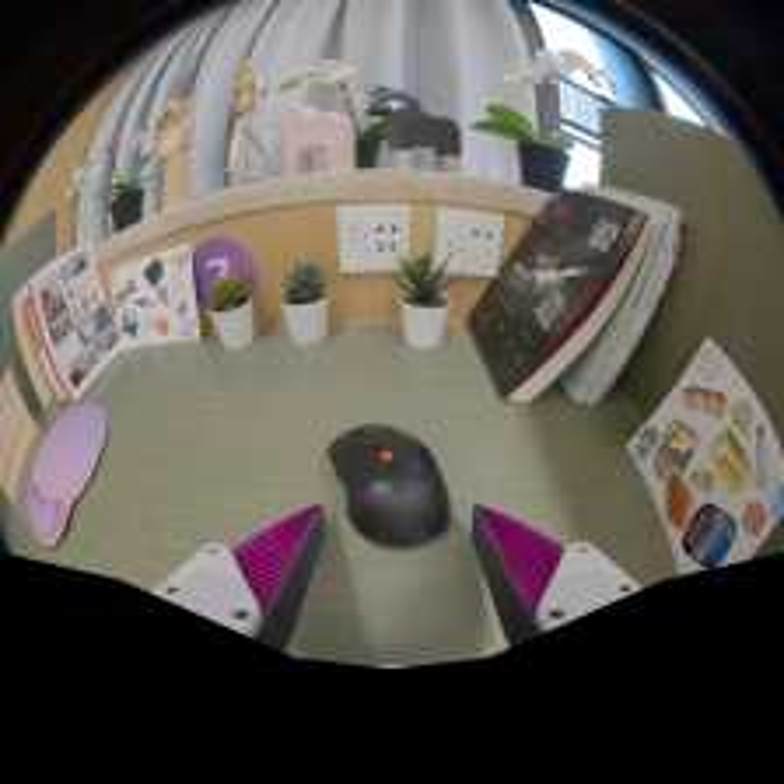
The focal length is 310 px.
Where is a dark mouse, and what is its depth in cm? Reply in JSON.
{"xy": [397, 491], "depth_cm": 18.0}
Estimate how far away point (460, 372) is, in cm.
33.8
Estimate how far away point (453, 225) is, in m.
0.336
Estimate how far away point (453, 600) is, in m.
0.154
